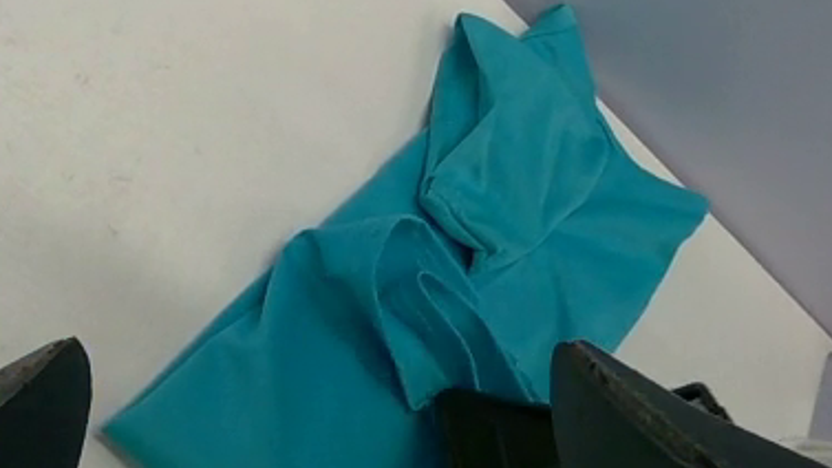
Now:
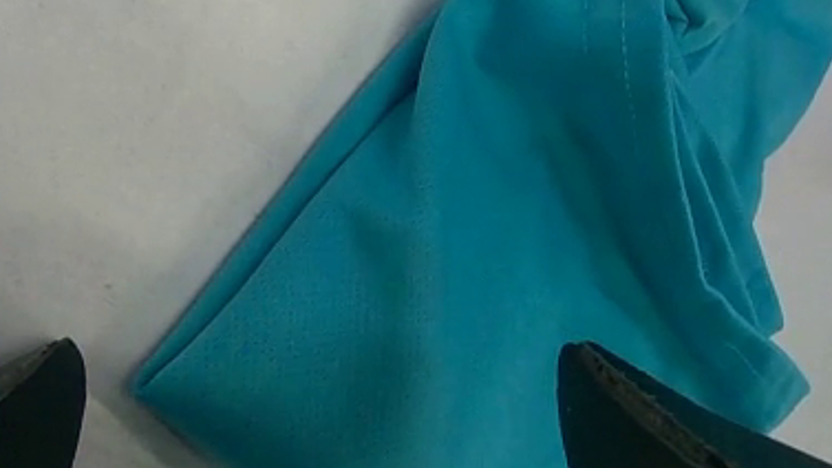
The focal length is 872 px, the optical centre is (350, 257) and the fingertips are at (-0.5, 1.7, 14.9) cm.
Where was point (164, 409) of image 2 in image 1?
[116, 443]
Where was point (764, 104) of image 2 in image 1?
[580, 304]
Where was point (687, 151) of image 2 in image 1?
[445, 321]
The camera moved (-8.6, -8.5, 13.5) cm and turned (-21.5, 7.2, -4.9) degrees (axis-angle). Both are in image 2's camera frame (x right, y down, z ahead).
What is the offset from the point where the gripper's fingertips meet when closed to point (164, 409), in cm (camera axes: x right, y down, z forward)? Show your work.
Same point in image 1: (116, 443)
Lens distortion: small
Without the rotation = (116, 443) rotated by (21.5, -7.2, 4.9) degrees = (-7, 86)
Disparity in y = 86 - 409 = -323 px
Pixels from centre = 86 - 257 = -171 px
Depth = (focal length × move down - pixels from centre × move ahead) / disparity = (872 × (-8.5) - (-171) × 13.5) / (-323) = (-7412 - (-2308.5)) / (-323) = -5103.5 / (-323) = 15.8 cm
Right of the camera = (x - centre x) × depth / focal length = (164 - 350) × 15.8 / 872 = -3.4 cm
Down from the camera = (y - centre y) × depth / focal length = (409 - 257) × 15.8 / 872 = 2.8 cm
Offset = (right, down, depth) - fingertips = (-3.4, 2.8, 15.8) - (-0.5, 1.7, 14.9) = (-2.9, 1.1, 0.9) cm
Between the fingers? maybe
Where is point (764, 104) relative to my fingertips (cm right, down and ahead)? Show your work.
Same point in image 1: (580, 304)
Lens distortion: small
Without the rotation = (580, 304) rotated by (21.5, -7.2, 4.9) degrees = (482, -14)
Disparity in x = 482 - 764 = -282 px
Pixels from centre = 482 - 350 = 132 px
Depth = (focal length × move right - pixels from centre × move ahead) / disparity = (872 × (-8.6) - 132 × 13.5) / (-282) = (-7499.2 - 1782) / (-282) = -9281.2 / (-282) = 32.9 cm
Right of the camera ≈ 15.8 cm
Down from the camera ≈ -5.8 cm
Offset = (right, down, depth) - fingertips = (15.8, -5.8, 32.9) - (-0.5, 1.7, 14.9) = (16.3, -7.5, 18.0) cm
Between the fingers? no
